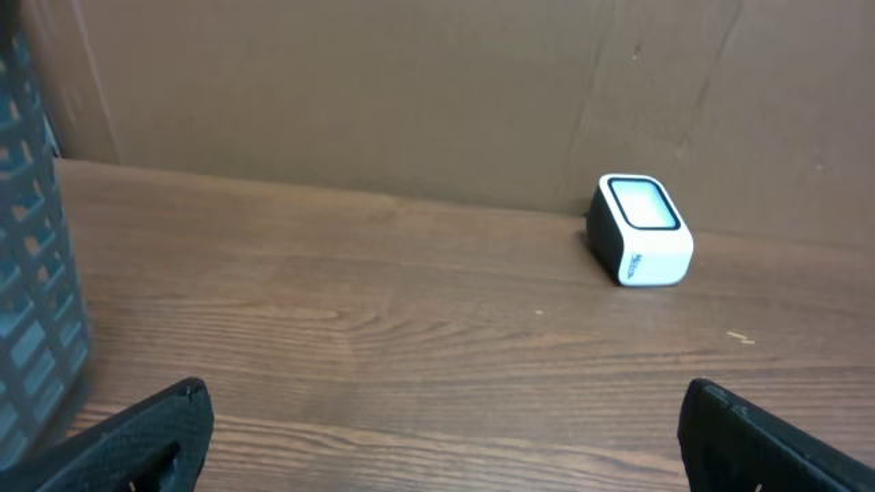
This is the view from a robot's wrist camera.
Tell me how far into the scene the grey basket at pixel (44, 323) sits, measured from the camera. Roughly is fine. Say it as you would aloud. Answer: two hundred forty-nine millimetres
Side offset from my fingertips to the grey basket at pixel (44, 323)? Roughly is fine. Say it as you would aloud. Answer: left: two hundred twenty-three millimetres
